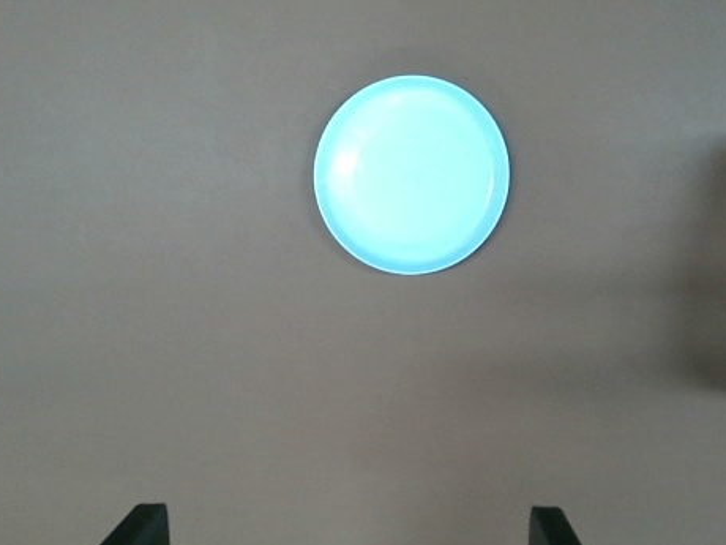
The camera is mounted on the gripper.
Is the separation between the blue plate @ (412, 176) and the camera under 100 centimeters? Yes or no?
yes
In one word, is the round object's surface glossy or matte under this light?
Glossy
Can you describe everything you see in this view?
A round, light blue plate sits on a plain grey-brown surface, above the middle of the view. Two dark gripper tips poke in at the bottom edge, and a soft shadow falls across the right side.
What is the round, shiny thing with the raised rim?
It looks like a light blue plate.
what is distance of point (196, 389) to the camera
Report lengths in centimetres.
roughly 64.4 centimeters
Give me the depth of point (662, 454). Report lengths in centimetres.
roughly 61.2 centimeters
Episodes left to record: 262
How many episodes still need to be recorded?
262 episodes
